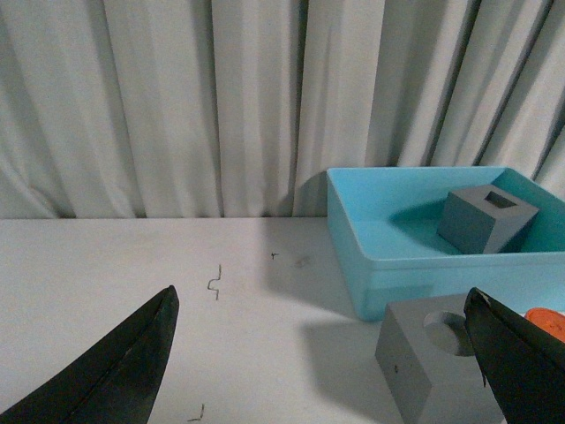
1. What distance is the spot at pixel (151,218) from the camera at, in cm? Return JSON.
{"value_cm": 62.6}
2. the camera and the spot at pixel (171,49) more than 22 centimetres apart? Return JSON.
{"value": true}
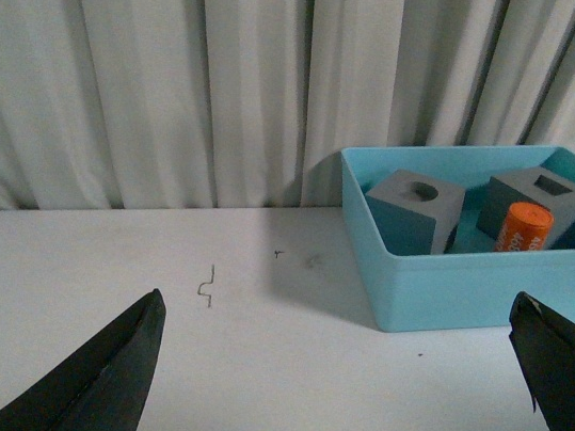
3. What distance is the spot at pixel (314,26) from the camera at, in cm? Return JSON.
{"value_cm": 47.8}
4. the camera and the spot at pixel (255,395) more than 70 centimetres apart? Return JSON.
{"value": false}
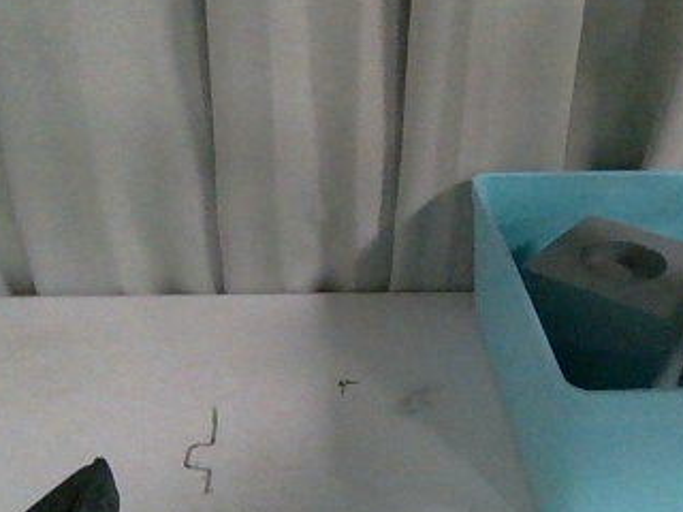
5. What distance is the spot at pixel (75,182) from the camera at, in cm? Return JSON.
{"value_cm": 57.2}
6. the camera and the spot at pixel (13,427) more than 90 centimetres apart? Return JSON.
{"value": false}
